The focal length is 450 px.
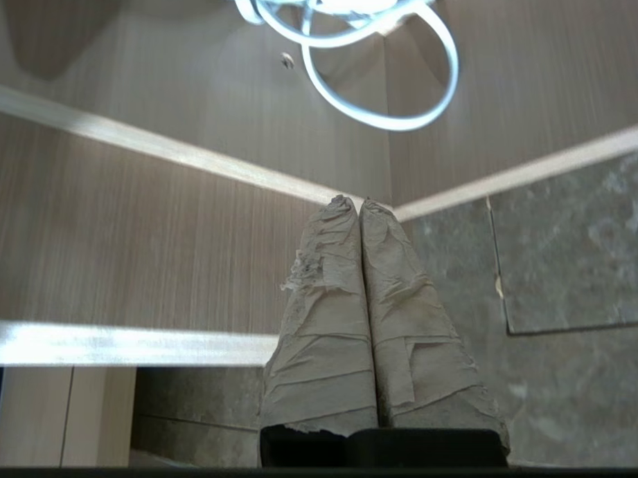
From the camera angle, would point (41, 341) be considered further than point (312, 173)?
No

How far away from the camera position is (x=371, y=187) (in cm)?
24.6

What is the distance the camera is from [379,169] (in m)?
0.25

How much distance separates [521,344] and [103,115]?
0.29 metres

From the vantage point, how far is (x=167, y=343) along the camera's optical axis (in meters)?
0.18

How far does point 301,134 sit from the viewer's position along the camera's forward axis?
22.2cm

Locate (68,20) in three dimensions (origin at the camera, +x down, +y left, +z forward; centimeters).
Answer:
(-8.1, 9.3, 16.3)

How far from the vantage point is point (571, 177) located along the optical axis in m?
0.30

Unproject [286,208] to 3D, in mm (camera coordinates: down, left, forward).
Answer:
(-15, 17, 225)

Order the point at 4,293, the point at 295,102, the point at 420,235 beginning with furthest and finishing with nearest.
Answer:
the point at 420,235 > the point at 295,102 > the point at 4,293

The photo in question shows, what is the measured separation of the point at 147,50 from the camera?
18.0cm

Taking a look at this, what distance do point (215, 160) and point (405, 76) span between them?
12.3cm

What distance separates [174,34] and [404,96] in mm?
125

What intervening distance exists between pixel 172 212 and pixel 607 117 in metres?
0.18

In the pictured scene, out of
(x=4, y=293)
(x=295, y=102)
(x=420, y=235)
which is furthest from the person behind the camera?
(x=420, y=235)

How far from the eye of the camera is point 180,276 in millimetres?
190

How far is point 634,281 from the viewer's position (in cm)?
26.0

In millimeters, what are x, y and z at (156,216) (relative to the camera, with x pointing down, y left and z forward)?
(-9, 69, 187)

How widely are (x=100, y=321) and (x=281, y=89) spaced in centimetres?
13.3

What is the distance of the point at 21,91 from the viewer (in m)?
0.15

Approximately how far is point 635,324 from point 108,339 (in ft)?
0.92

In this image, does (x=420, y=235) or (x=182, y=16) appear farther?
(x=420, y=235)

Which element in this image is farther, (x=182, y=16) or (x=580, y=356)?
(x=580, y=356)
